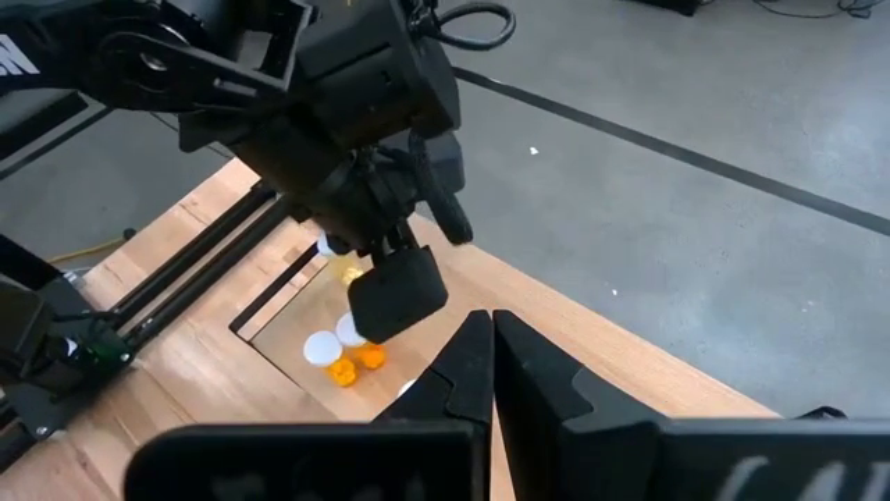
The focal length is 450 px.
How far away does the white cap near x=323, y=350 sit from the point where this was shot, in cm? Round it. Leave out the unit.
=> 33
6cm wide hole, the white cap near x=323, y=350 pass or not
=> yes
